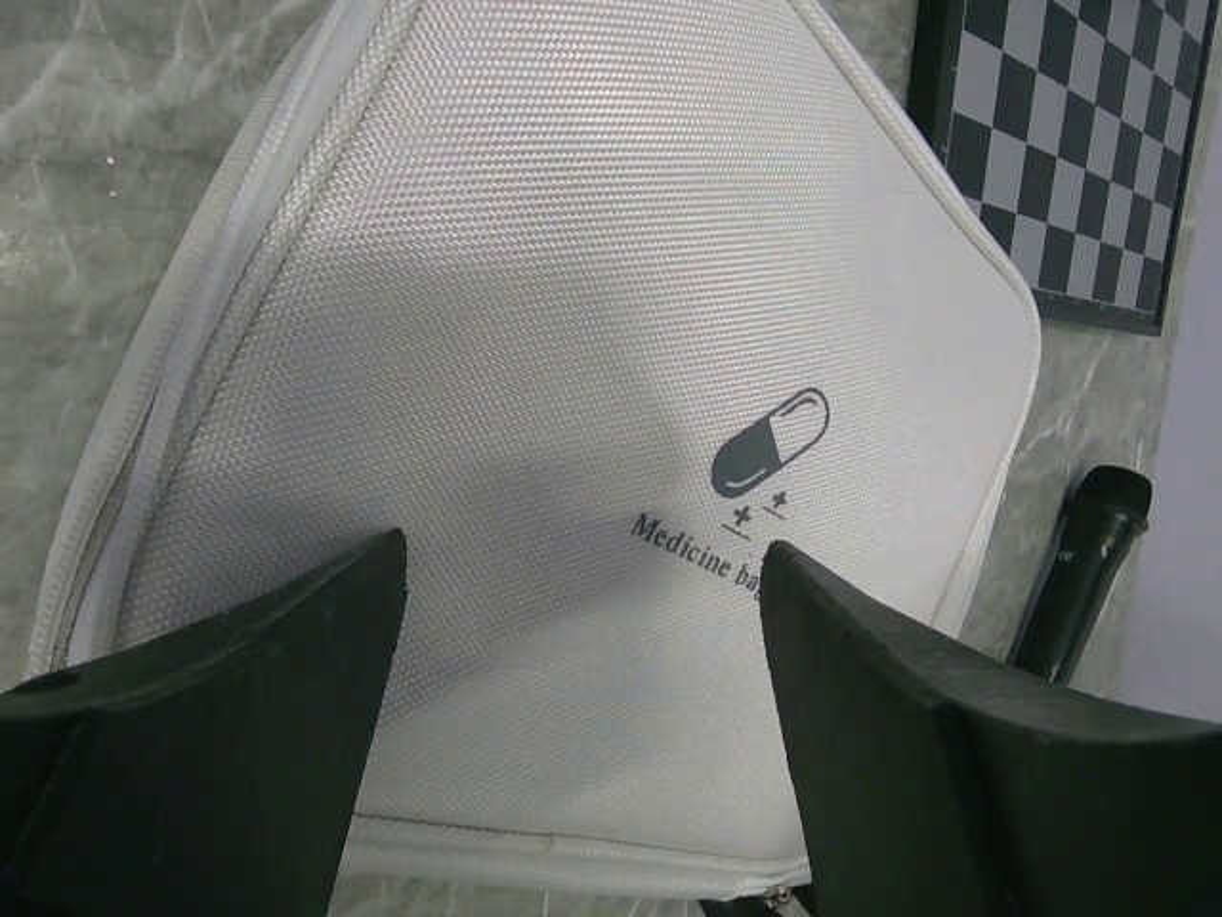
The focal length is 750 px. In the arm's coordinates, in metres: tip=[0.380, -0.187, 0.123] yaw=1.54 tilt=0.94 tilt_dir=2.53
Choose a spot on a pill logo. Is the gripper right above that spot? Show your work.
Pill logo: at (787, 430)
Going straight down, the gripper lands at: (530, 534)
Offset right in the image ≈ 0.075 m
Offset up in the image ≈ 0.020 m
Image right, in the arm's axes = (cos(yaw), sin(yaw)) = (cos(1.54), sin(1.54)) = (0.031, 1.000)
Image up, in the arm's axes = (-sin(yaw), cos(yaw)) = (-1.000, 0.031)
Move = offset right × image right + offset up × image up = 0.075 × (0.031, 1.000) + 0.020 × (-1.000, 0.031) = (-0.018, 0.076) m
New position = tip + move = (0.380, -0.187) + (-0.018, 0.076) = (0.362, -0.111) m
Distance to move = √((-0.018)² + 0.076²) = 0.078 m
Lined up (within 0.02 m)? 0.078 ≥ 0.02, so no
